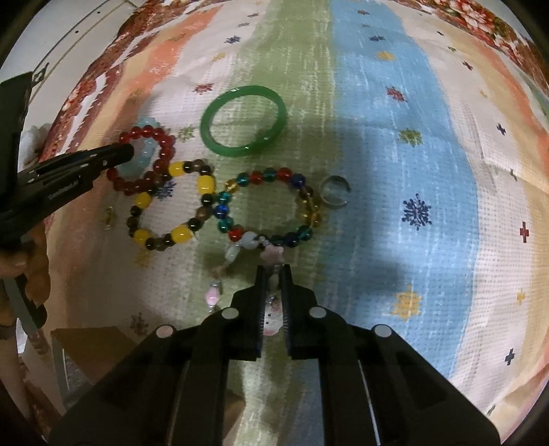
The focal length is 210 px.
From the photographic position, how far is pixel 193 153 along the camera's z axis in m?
0.160

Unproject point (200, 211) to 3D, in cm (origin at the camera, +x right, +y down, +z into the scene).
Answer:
(-5.1, -0.7, 13.9)

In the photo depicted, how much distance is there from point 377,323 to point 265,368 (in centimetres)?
7.5

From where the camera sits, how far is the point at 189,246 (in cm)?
13.9

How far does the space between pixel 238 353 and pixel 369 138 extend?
153 millimetres

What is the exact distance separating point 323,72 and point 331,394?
223mm

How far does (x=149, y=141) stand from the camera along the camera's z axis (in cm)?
17.0

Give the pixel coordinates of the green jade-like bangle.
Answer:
(244, 120)

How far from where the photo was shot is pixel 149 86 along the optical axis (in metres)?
0.210

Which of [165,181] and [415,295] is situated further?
[165,181]

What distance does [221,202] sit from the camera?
140 mm

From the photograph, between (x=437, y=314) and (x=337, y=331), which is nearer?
(x=337, y=331)

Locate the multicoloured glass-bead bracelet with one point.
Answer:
[271, 178]

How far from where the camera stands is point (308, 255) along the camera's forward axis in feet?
0.408

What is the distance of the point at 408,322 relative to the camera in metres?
0.100

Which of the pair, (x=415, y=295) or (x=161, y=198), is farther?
(x=161, y=198)

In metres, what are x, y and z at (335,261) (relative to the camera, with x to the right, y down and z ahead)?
(0.036, 0.023, 0.120)

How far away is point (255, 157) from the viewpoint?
0.147 meters

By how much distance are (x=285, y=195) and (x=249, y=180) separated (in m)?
0.026
